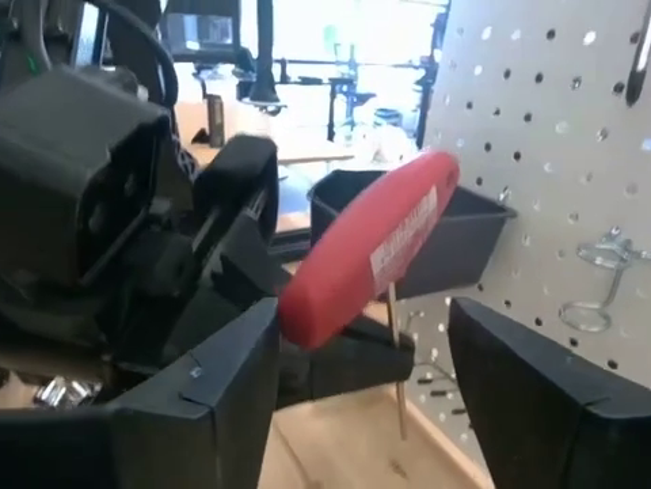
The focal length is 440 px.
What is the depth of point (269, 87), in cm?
352.1
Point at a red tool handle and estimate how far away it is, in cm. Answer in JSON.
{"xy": [365, 250], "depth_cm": 11.1}
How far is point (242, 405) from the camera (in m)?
0.07
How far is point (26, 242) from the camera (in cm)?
11.5
